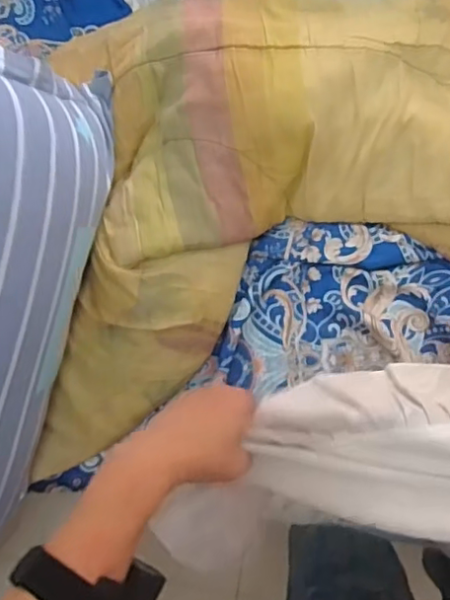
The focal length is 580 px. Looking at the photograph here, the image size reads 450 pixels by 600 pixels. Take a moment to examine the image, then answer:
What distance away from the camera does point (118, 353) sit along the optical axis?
0.851m

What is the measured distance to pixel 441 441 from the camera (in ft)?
1.478

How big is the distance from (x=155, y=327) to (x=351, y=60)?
1.503 ft

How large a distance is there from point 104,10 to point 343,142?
461 mm

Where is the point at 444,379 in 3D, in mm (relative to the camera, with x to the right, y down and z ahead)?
(198, 69, 512)

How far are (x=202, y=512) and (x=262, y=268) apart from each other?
405 mm

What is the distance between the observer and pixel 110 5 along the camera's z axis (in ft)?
2.992

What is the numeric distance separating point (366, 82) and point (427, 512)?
1.838 ft

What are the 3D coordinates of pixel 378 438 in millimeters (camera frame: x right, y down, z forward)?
(123, 106, 464)

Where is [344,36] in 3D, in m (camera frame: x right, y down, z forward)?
(0.173, -0.383, 0.774)

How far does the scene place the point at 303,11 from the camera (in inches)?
31.20

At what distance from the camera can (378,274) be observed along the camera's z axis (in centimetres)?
84.1

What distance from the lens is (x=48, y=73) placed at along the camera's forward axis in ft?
2.384

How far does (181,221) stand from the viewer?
2.630 ft

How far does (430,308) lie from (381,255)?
106 millimetres

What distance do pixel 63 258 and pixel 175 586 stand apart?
93.4 cm

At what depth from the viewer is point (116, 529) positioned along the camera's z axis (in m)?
0.403

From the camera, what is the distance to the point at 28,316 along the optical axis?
0.695 m
